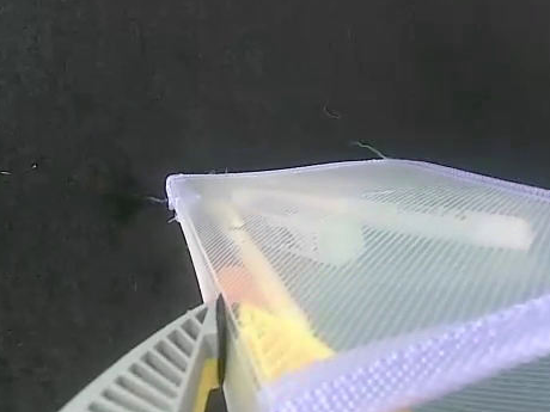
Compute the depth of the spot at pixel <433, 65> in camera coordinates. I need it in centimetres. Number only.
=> 29.2
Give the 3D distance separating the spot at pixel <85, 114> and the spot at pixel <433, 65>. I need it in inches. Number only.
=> 7.1
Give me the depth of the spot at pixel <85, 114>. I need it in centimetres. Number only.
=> 26.2
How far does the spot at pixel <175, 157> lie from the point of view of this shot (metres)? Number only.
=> 0.269
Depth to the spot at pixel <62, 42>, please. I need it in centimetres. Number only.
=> 26.0
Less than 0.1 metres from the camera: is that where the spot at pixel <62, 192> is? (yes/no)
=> no
